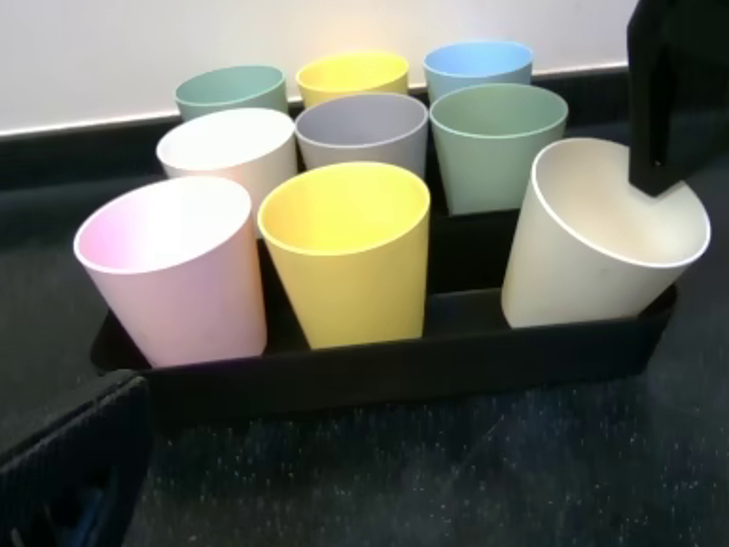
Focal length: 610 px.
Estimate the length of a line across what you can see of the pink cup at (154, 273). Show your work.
Physical size ~ 7.0 cm
Opposite edges: (93, 281), (257, 262)
Size in pixels = sqrt((257 - 93)**2 + (281 - 262)**2) = 165 px
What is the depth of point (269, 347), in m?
0.33
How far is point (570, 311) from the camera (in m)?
0.28
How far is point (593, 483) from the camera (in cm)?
25.1
